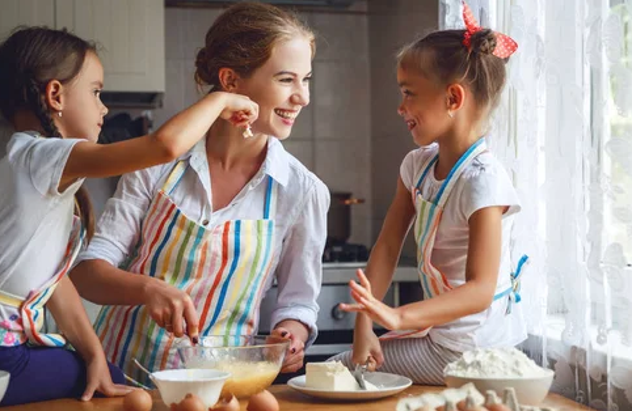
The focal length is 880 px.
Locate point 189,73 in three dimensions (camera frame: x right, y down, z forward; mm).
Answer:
(-479, -498, 3329)

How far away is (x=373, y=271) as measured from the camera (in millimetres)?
1827

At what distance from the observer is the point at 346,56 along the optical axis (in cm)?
348

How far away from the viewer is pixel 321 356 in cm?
278

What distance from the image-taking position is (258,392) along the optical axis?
57.8 inches

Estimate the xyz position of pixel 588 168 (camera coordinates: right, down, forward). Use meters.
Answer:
(0.49, -0.07, 1.60)

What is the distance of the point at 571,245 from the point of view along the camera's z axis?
1703 mm

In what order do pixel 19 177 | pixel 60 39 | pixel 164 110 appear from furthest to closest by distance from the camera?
pixel 164 110 → pixel 60 39 → pixel 19 177

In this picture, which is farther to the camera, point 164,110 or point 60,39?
point 164,110

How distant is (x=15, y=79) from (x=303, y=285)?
717mm

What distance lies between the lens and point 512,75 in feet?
6.22

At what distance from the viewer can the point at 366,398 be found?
1411mm

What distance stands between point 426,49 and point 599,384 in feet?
2.31

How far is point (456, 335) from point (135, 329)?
2.17ft

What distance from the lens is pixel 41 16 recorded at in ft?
9.55

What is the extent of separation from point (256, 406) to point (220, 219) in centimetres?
58

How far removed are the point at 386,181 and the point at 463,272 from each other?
1.66 metres

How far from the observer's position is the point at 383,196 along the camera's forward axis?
334 centimetres

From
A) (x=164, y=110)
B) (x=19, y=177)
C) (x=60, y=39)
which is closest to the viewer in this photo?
(x=19, y=177)

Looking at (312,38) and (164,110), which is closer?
(312,38)

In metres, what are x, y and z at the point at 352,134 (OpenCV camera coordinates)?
(0.14, -0.28, 3.48)

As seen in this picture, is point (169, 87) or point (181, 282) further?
point (169, 87)

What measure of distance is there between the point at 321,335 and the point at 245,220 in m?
1.08
